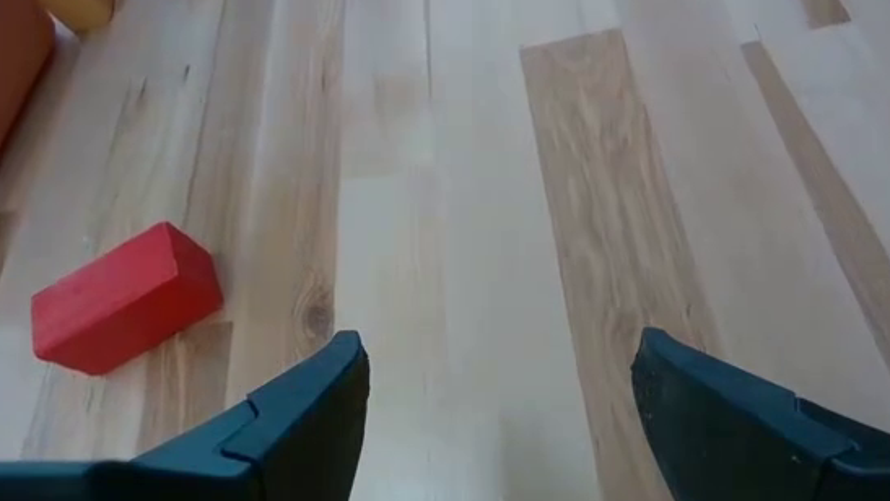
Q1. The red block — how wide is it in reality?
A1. 42 millimetres

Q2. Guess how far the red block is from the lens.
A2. 195 millimetres

